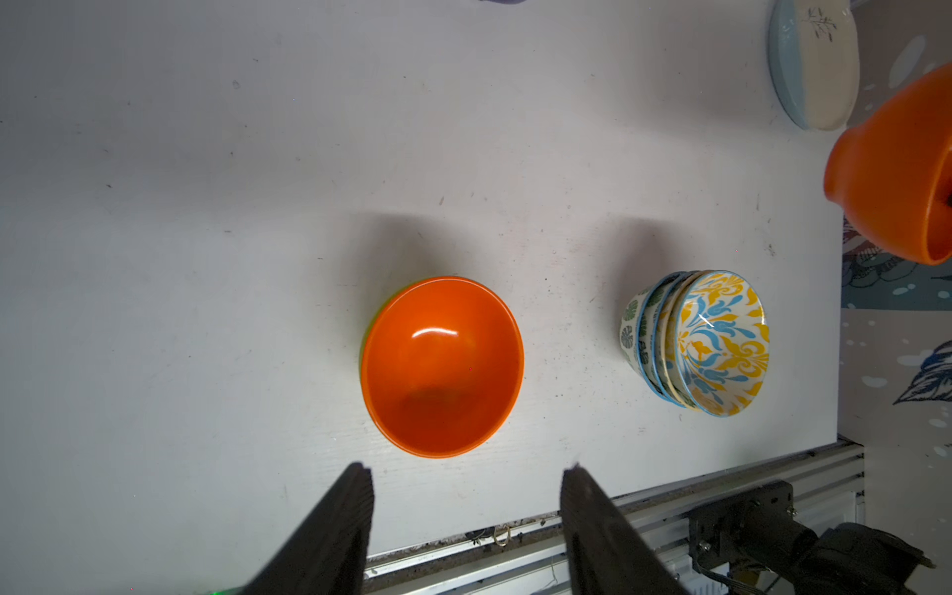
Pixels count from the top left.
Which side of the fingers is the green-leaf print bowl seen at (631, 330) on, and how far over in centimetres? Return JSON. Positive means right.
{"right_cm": 15.5}

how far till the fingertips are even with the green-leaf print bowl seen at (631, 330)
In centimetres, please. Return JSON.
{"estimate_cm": 20.9}

